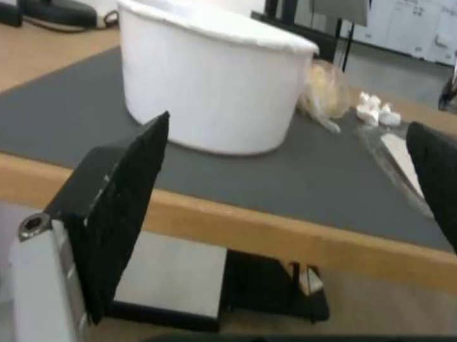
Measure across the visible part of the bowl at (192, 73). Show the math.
Actual size: about 17.8 cm
Opposite edges: (120, 51), (295, 106)
Apparent size = sqrt((295 - 120)^2 + (106 - 51)^2) = 183 px
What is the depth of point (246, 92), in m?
0.28
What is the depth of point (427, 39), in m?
2.99
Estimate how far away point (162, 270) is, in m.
1.06
